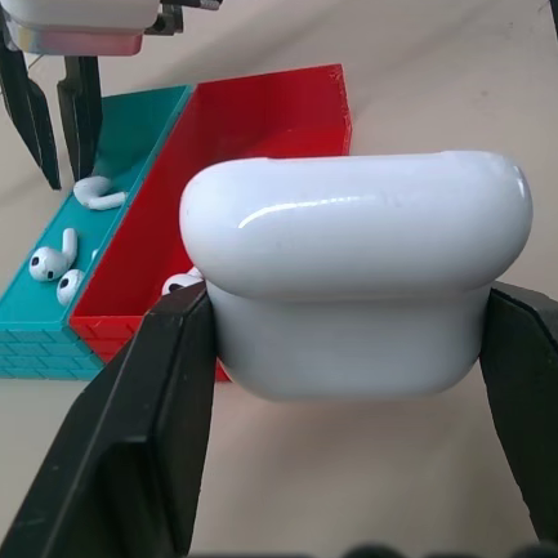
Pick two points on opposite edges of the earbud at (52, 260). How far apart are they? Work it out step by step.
Real span ≈ 2.3 cm
Edge pixels: (31, 276), (77, 242)
Apparent span = √((77 - 31)² + (276 - 242)²) = 57 px
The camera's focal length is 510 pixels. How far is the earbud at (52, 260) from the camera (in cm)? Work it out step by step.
Distance = focal length × real span / apparent span = 510 × 2.3 / 57 = 20.6 cm
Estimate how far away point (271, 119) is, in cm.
24.4
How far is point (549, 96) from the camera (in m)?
0.226
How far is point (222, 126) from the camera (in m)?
0.245
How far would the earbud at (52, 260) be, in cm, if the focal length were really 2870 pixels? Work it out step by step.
Distance = focal length × real span / apparent span = 2870 × 2.3 / 57 = 115.8 cm
